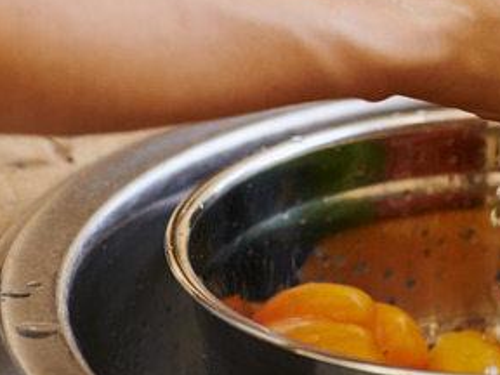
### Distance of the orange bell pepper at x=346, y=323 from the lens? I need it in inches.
Around 29.0in.

